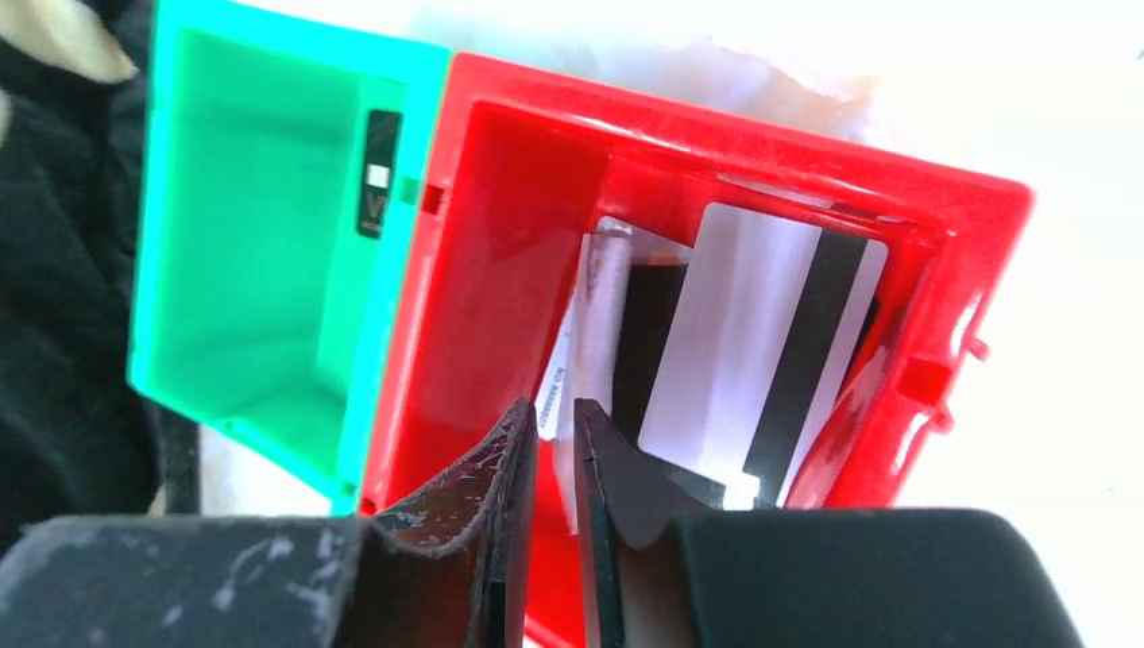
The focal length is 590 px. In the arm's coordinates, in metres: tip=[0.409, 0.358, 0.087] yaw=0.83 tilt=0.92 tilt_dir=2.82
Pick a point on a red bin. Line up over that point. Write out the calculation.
Red bin: pixel (561, 151)
Where the gripper would land: (637, 380)
Gap right in the image ≈ -0.012 m
Gap up in the image ≈ 0.071 m
Image right, in the arm's axes = (cos(yaw), sin(yaw)) = (cos(0.83), sin(0.83)) = (0.675, 0.738)
Image up, in the arm's axes = (-sin(yaw), cos(yaw)) = (-0.738, 0.675)
Move = gap right × image right + gap up × image up = -0.012 × (0.675, 0.738) + 0.071 × (-0.738, 0.675) = (-0.060, 0.039) m
Target = tip + move = (0.409, 0.358) + (-0.060, 0.039) = (0.349, 0.397) m
Length of the move = √((-0.060)² + 0.039²) = 0.072 m
Lined up already (within 0.02 m)? 0.072 ≥ 0.02, so no
